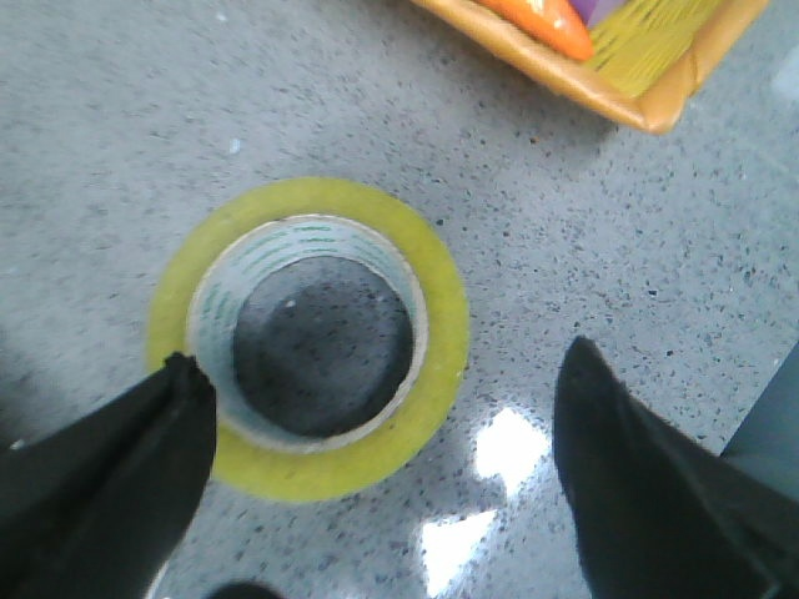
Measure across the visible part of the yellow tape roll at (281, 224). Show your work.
Actual size ~ 11.0 cm
Edges: (232, 202), (397, 469)
Apparent size = sqrt((397 - 232)**2 + (469 - 202)**2) = 314 px
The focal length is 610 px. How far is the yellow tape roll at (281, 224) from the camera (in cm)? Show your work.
Distance = focal length * actual size / apparent size = 610 * 11.0 / 314 = 21.4 cm
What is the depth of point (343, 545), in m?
0.238
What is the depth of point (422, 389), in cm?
20.6
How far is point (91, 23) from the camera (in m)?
0.297
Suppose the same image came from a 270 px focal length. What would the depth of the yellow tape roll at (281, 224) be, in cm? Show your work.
Distance = focal length * actual size / apparent size = 270 * 11.0 / 314 = 9.5 cm
